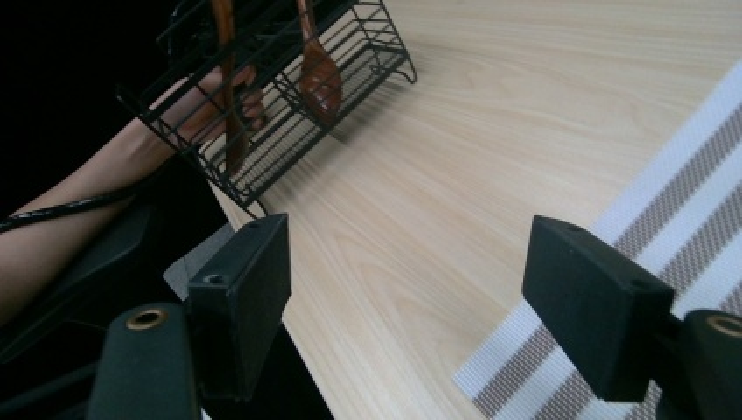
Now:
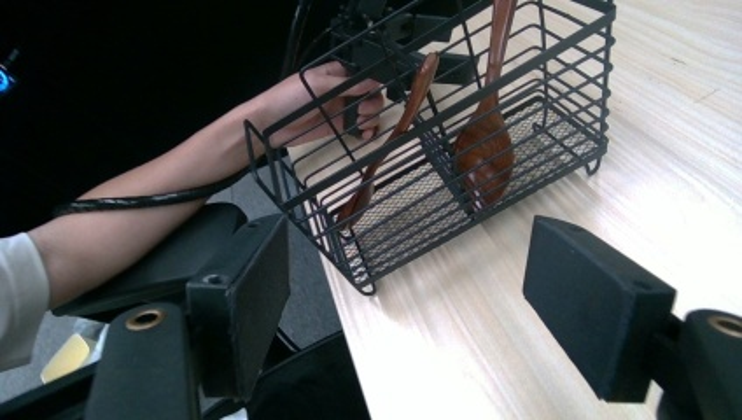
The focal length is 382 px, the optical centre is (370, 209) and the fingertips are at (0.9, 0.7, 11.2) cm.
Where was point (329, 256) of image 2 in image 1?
[220, 187]
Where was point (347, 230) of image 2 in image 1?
[233, 176]
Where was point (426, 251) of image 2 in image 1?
[292, 163]
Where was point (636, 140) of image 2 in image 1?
[438, 53]
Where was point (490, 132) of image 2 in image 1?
[317, 59]
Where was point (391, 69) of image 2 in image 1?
[246, 49]
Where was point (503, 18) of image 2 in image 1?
out of view
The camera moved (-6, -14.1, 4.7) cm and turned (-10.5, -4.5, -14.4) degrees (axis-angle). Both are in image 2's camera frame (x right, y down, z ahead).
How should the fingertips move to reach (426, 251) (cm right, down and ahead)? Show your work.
Same point in image 1: (292, 163)
Lens distortion: small
Corrected for the turn = (292, 163) rotated by (10.5, 4.5, 14.4) degrees = (343, 76)
Disparity in y = 76 − 251 = -175 px
Pixels from centre = 76 − 209 = -133 px
Depth = (focal length × move down − pixels from centre × move ahead) ÷ disparity = (382 × (-14.1) − (-133) × 4.7) ÷ (-175) = (-5386.2 − (-625.1)) ÷ (-175) = -4761.1 ÷ (-175) = 27.2 cm
Right of the camera = (x − centre x) × depth ÷ focal length = (426 − 370) × 27.2 ÷ 382 = 4.0 cm
Down from the camera = (y − centre y) × depth ÷ focal length = (251 − 209) × 27.2 ÷ 382 = 3.0 cm
From the fingertips = (right, down, depth) − fingertips = (4.0, 3.0, 27.2) − (0.9, 0.7, 11.2) = (3.1, 2.3, 16.0) cm
Would closing now pinch that exact spot? no
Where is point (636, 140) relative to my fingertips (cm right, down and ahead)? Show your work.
Same point in image 1: (438, 53)
Lens distortion: small
Corrected for the turn = (438, 53) rotated by (10.5, 4.5, 14.4) degrees = (528, -11)
Disparity in y = -11 − 140 = -151 px
Pixels from centre = -11 − 209 = -220 px
Depth = (focal length × move down − pixels from centre × move ahead) ÷ disparity = (382 × (-14.1) − (-220) × 4.7) ÷ (-151) = (-5386.2 − (-1034)) ÷ (-151) = -4352.2 ÷ (-151) = 28.8 cm
Right of the camera ≈ 20.2 cm
Down from the camera ≈ -5.3 cm
From the fingertips = (right, down, depth) − fingertips = (20.2, -5.3, 28.8) − (0.9, 0.7, 11.2) = (19.3, -6.0, 17.6) cm
Would closing now pinch that exact spot? no
